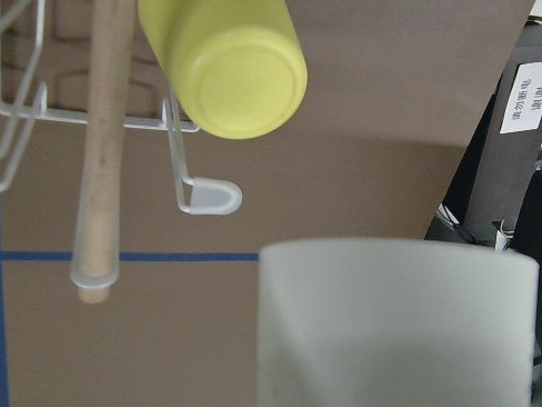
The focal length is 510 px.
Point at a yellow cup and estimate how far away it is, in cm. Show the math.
Location: (214, 17)
Edges: (161, 67), (285, 8)
Size in the image = sqrt((285 - 161)**2 + (67 - 8)**2) = 137 px
Real size ~ 6.1 cm
Depth = focal length * real size / size in the image = 510 * 6.1 / 137 = 22.7 cm
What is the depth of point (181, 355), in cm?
54.5
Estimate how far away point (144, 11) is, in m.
0.252
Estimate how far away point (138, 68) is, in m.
0.360
